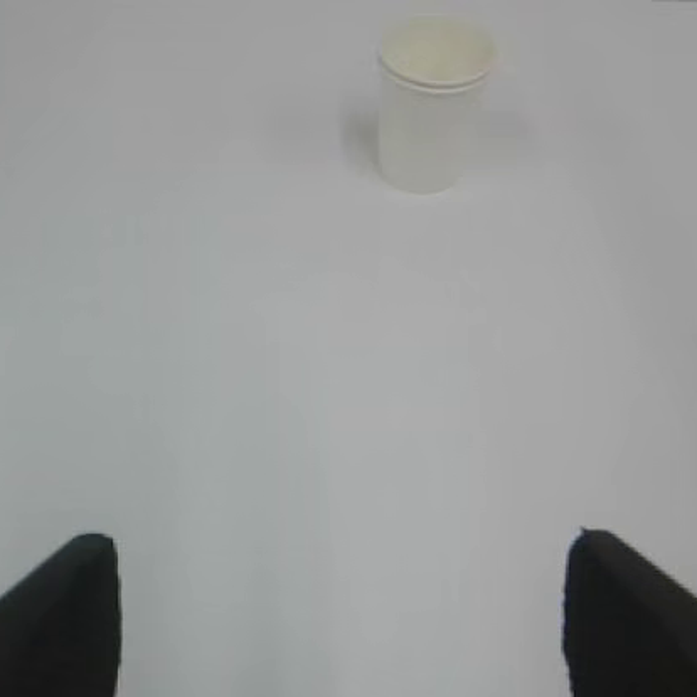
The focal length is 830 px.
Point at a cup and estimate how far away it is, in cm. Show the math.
Position in the image: (438, 59)
Edges: (381, 89), (473, 117)
Apparent size = √((473 − 381)² + (117 − 89)²) = 96 px
Real size ≈ 5.8 cm
Depth = focal length × real size ÷ apparent size = 830 × 5.8 ÷ 96 = 50.1 cm
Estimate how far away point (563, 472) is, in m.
0.417
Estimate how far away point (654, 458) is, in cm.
42.5
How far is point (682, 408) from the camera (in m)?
0.446
